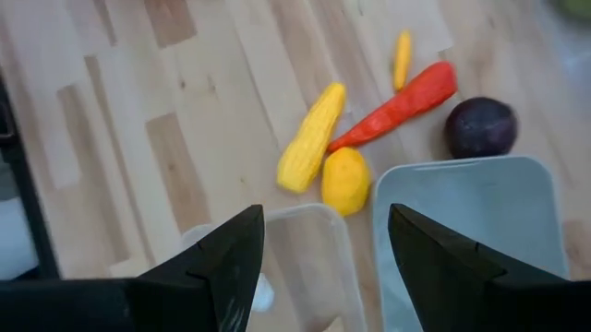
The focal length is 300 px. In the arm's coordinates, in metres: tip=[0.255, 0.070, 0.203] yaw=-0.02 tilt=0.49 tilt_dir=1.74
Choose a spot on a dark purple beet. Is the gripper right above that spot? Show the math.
Dark purple beet: pixel (481, 124)
Going straight down, the gripper lands at: (327, 209)
Gap right in the picture: about 0.136 m
Gap up in the picture: about 0.077 m
Picture right, in the arm's axes = (cos(yaw), sin(yaw)) = (cos(-0.02), sin(-0.02)) = (1.000, -0.020)
Picture up, in the arm's axes = (-sin(yaw), cos(yaw)) = (0.020, 1.000)
Move = gap right * picture right + gap up * picture up = 0.136 * (1.000, -0.020) + 0.077 * (0.020, 1.000) = (0.138, 0.074) m
Goal = tip + move = (0.255, 0.070) + (0.138, 0.074) = (0.393, 0.144) m
Distance to move = sqrt(0.138^2 + 0.074^2) = 0.157 m
Lined up (within 0.02 m)? 0.157 >= 0.02, so no
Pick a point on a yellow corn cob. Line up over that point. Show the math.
Yellow corn cob: pixel (300, 160)
Going straight down, the gripper lands at: (327, 209)
Gap right in the picture: about -0.026 m
Gap up in the picture: about 0.046 m
Picture right, in the arm's axes = (cos(yaw), sin(yaw)) = (cos(-0.02), sin(-0.02)) = (1.000, -0.020)
Picture up, in the arm's axes = (-sin(yaw), cos(yaw)) = (0.020, 1.000)
Move = gap right * picture right + gap up * picture up = -0.026 * (1.000, -0.020) + 0.046 * (0.020, 1.000) = (-0.025, 0.047) m
Goal = tip + move = (0.255, 0.070) + (-0.025, 0.047) = (0.230, 0.117) m
Distance to move = sqrt((-0.025)^2 + 0.047^2) = 0.053 m
Lined up before the move (within 0.02 m)? 0.053 >= 0.02, so no
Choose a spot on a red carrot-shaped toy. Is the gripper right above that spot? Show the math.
Red carrot-shaped toy: pixel (431, 88)
Going straight down, the gripper lands at: (327, 209)
Gap right in the picture: about 0.101 m
Gap up in the picture: about 0.117 m
Picture right, in the arm's axes = (cos(yaw), sin(yaw)) = (cos(-0.02), sin(-0.02)) = (1.000, -0.020)
Picture up, in the arm's axes = (-sin(yaw), cos(yaw)) = (0.020, 1.000)
Move = gap right * picture right + gap up * picture up = 0.101 * (1.000, -0.020) + 0.117 * (0.020, 1.000) = (0.103, 0.115) m
Goal = tip + move = (0.255, 0.070) + (0.103, 0.115) = (0.358, 0.185) m
Distance to move = sqrt(0.103^2 + 0.115^2) = 0.154 m
Lined up (within 0.02 m)? 0.154 >= 0.02, so no
